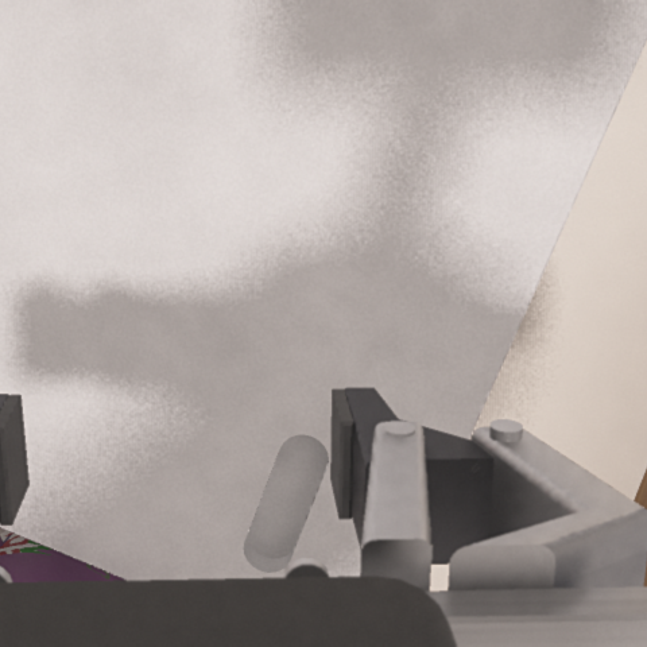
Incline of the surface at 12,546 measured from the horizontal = 90°
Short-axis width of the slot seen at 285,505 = 0.012 metres
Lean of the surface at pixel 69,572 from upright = 0°
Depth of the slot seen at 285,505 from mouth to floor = 0.007 metres
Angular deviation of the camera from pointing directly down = 15°
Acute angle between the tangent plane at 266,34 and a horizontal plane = 0°
